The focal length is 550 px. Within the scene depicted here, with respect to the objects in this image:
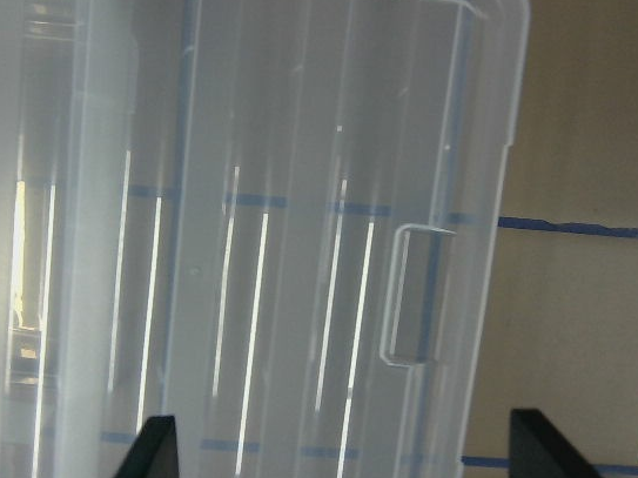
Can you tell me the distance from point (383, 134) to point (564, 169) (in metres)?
0.173

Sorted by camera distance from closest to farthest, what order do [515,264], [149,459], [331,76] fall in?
[149,459] → [331,76] → [515,264]

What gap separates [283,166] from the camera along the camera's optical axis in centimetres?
49.6

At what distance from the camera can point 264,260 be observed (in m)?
0.506

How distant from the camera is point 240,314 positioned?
0.511m

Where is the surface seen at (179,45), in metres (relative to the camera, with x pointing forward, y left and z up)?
(0.475, 0.123, 0.171)

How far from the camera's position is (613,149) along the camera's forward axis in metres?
0.516

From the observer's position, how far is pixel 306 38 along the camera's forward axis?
48.2cm

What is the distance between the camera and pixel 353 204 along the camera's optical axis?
0.505 meters

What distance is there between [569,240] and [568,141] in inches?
3.64

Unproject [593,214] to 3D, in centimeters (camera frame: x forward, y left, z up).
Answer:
(52.3, -25.8, 2.3)

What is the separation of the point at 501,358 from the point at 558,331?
2.40 inches

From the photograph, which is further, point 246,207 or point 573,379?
point 573,379

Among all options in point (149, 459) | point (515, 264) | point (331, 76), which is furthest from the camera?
point (515, 264)

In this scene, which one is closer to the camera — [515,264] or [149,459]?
[149,459]

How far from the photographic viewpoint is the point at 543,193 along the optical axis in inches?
20.35

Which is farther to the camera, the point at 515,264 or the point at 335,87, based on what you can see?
the point at 515,264

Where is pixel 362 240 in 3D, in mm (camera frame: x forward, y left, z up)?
(511, -40, -1)

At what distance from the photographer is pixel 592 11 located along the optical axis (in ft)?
1.633

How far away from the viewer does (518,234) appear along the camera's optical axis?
52.0 centimetres

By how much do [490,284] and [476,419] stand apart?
0.440 ft

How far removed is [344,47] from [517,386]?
361mm

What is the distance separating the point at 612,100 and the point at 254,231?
352 mm
